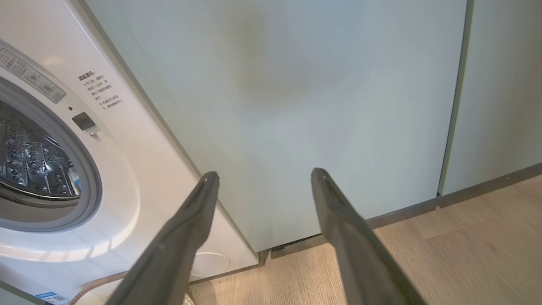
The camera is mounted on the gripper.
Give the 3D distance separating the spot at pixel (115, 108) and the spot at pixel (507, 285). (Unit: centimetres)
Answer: 72.3 cm.
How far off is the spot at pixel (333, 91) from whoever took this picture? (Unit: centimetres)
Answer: 30.9 cm.
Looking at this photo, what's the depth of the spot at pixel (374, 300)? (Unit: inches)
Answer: 2.4 in.
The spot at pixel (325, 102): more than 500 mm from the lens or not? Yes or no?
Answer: No.
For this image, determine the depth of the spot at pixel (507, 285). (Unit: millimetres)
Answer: 401 mm.
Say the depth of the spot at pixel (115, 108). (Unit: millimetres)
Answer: 279 mm.
